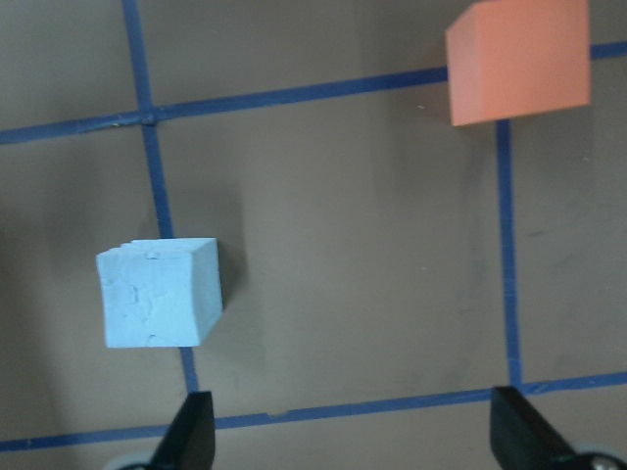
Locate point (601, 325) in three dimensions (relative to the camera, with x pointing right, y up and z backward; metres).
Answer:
(0.211, -0.067, -0.335)

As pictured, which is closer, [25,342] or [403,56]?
[403,56]

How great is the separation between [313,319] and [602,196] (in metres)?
0.222

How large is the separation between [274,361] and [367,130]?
18.4 centimetres

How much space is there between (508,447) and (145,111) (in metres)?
0.293

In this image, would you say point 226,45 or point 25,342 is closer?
point 226,45

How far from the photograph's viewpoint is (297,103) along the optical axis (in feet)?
1.024

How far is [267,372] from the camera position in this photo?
1.139ft

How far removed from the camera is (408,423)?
1.156 ft

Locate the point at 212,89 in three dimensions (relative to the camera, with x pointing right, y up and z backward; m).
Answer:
(-0.071, 0.100, -0.312)

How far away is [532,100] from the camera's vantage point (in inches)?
9.80

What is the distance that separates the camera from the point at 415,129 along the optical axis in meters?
0.313

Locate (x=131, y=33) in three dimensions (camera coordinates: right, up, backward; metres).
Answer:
(-0.124, 0.136, -0.306)

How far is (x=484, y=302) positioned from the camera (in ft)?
1.095

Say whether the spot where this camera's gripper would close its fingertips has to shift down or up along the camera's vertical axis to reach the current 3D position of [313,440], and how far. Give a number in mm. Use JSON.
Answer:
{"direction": "down", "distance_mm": 103}

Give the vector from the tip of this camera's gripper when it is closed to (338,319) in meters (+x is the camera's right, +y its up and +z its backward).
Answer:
(0.005, -0.005, -0.179)

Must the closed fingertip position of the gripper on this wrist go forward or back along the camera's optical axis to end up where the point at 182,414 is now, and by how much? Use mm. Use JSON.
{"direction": "back", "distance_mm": 32}

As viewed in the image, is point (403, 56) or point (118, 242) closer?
point (403, 56)

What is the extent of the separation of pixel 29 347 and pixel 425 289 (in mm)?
304

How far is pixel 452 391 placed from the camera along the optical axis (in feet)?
1.138

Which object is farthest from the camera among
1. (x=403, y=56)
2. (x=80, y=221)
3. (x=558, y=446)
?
(x=80, y=221)

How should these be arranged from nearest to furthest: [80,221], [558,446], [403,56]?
[558,446]
[403,56]
[80,221]

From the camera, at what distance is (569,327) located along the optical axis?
0.336 metres

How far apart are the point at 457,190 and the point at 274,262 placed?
0.139m

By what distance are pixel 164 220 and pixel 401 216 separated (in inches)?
6.70

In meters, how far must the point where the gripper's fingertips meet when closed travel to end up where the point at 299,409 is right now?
0.208

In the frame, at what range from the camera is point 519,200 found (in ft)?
1.050
